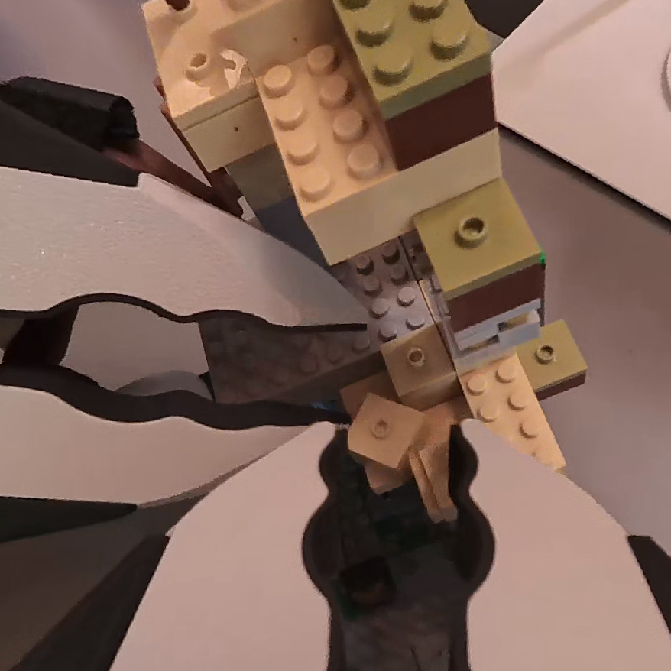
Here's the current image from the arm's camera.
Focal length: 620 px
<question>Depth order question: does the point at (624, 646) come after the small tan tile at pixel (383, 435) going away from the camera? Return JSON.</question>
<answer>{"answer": false}</answer>
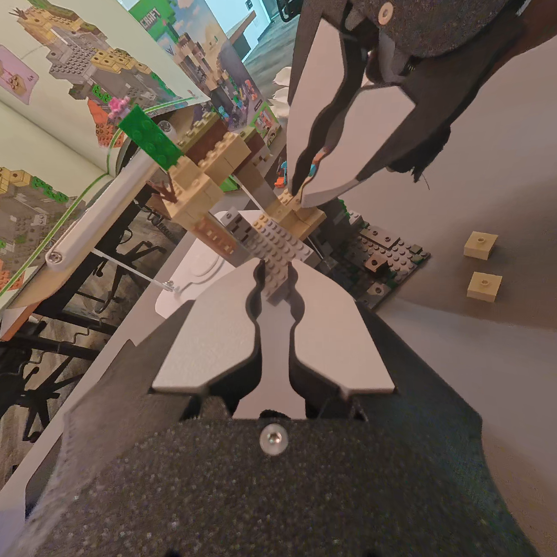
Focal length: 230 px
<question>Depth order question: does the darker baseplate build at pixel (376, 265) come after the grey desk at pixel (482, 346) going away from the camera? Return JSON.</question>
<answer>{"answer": true}</answer>
